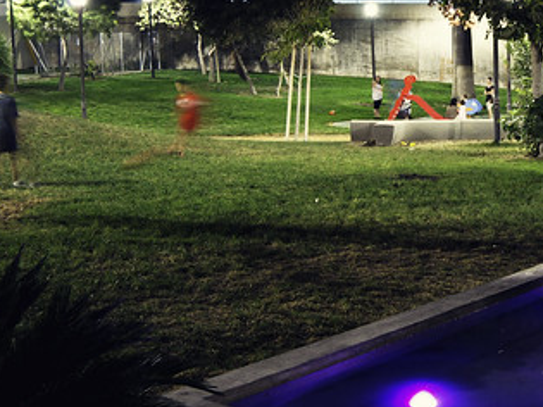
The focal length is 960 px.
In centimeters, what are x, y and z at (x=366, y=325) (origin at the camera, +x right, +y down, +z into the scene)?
(66, 84, 670)

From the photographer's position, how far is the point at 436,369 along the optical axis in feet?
20.6

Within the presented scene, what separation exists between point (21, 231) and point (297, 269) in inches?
133

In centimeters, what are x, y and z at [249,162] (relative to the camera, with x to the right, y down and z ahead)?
(-38, -70, 1666)

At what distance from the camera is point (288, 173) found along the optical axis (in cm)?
1525

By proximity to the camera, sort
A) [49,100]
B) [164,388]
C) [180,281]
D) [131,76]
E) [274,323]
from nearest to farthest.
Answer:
[164,388] < [274,323] < [180,281] < [49,100] < [131,76]

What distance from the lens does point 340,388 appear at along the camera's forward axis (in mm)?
5893

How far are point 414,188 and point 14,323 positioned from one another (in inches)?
396

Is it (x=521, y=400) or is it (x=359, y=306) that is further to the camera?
(x=359, y=306)

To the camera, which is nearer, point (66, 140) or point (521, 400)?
point (521, 400)

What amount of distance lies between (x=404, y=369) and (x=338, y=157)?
11674mm

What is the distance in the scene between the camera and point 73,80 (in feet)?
119

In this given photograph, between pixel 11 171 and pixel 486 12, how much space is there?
8.48 meters

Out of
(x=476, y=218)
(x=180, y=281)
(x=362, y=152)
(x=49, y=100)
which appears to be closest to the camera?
(x=180, y=281)

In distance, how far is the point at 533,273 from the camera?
8002 millimetres

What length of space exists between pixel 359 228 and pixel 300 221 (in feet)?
2.57

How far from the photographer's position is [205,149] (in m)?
19.4

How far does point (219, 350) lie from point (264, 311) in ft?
3.27

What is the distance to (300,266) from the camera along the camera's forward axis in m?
8.78

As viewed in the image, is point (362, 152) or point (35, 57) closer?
point (362, 152)

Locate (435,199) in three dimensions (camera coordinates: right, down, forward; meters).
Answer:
(2.14, -0.05, 12.49)

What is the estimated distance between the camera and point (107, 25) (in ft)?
134

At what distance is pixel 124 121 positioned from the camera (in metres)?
26.5
